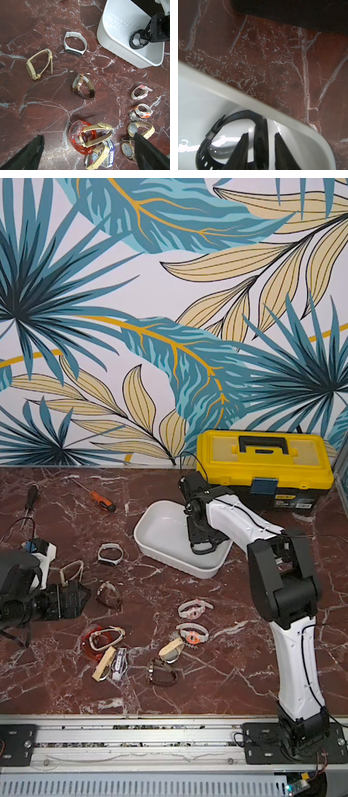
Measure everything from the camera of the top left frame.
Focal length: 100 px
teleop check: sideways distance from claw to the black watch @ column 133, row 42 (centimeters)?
Looks like 17.1cm to the right.
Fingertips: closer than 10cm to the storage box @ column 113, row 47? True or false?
false
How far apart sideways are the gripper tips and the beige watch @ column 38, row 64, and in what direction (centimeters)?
Around 12.4cm to the left.
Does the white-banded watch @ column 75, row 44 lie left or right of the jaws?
From what I can see, left.
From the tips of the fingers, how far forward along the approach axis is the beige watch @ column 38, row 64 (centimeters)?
Close to 16.8cm.
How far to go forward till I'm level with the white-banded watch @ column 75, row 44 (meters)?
Something like 0.239m.
